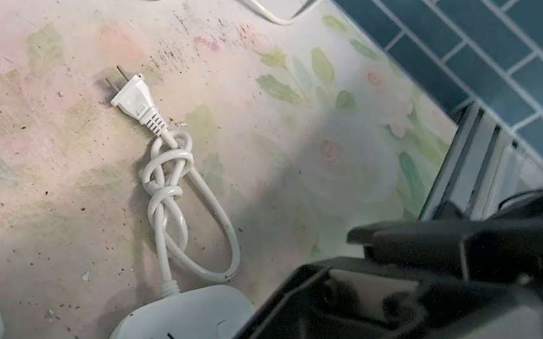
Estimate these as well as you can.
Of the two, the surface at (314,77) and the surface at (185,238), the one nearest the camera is the surface at (185,238).
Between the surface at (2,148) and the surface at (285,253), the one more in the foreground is the surface at (2,148).
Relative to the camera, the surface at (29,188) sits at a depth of 10 in.
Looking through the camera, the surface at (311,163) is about 17 in away.
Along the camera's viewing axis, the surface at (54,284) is 9 in out.
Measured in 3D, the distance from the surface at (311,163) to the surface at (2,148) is 11 in.
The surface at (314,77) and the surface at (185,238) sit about 11 in from each other.
